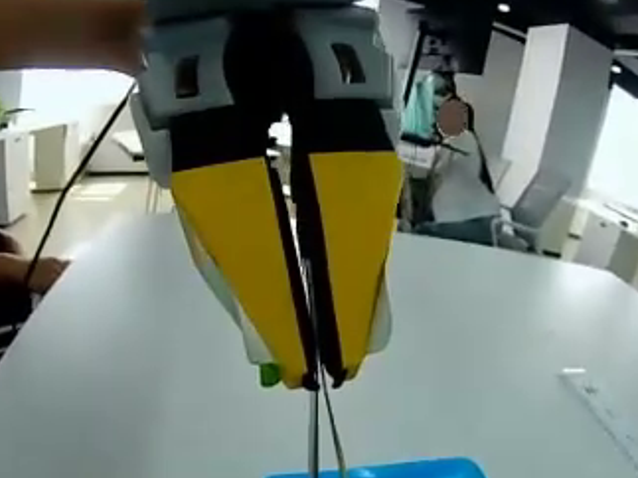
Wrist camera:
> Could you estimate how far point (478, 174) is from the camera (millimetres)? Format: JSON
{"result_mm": 2034}
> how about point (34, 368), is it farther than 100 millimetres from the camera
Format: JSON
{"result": true}
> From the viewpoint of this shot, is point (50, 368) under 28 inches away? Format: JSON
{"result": true}
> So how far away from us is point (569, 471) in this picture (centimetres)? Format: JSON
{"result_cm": 25.4}
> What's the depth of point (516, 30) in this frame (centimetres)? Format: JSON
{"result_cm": 388.8}
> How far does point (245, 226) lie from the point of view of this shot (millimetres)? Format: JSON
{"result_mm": 87}
